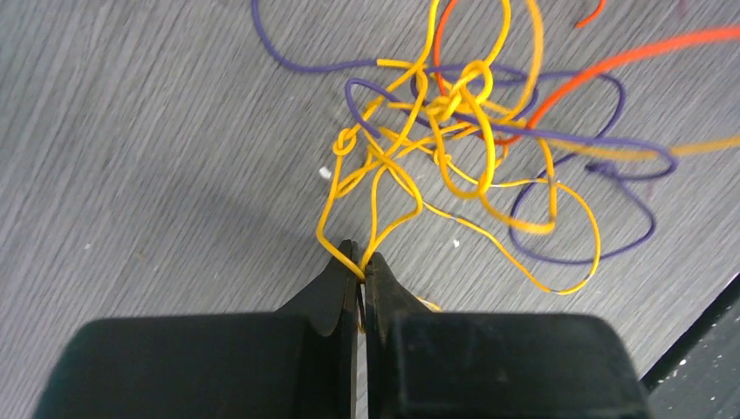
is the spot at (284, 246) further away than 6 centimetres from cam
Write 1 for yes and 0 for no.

1

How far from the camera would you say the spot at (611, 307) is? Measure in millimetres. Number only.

177

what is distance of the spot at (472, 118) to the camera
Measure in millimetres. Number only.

136

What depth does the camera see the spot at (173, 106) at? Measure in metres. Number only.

0.134

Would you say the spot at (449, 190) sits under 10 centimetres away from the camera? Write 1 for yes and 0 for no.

0

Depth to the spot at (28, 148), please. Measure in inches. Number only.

5.2

